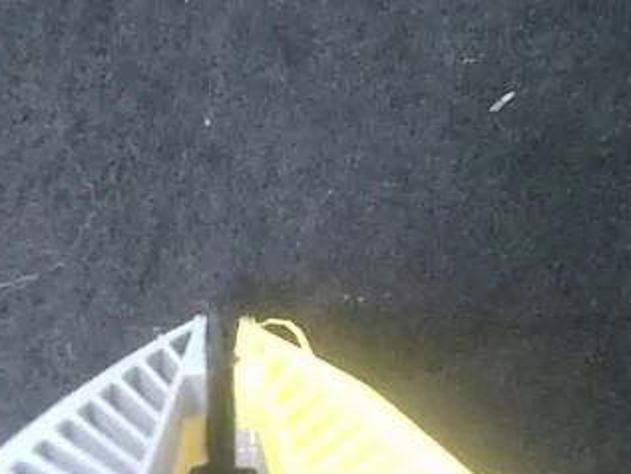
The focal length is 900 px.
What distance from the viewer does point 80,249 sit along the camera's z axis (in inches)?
5.63

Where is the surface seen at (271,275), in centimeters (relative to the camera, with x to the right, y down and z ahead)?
(-0.7, 0.6, 14.3)

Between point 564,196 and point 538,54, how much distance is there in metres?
0.023

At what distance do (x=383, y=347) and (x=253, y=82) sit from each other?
0.047 meters

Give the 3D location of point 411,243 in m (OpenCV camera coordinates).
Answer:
(0.015, 0.001, 0.143)

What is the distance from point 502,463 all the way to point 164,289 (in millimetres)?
59

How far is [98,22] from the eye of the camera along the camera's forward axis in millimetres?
143

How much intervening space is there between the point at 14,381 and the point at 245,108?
0.184 ft

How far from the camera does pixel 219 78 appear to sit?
143 mm

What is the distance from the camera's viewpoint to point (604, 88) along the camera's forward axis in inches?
5.67

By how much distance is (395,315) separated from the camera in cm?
14.2

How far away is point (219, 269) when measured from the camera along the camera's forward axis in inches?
5.63

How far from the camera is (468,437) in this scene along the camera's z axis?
14.2 centimetres

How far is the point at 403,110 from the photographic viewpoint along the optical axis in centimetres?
14.3

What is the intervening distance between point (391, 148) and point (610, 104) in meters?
0.036

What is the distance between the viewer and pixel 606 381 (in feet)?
0.470

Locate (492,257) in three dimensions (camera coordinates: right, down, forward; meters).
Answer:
(0.028, 0.003, 0.143)

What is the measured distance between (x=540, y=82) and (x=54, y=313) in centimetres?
8.5
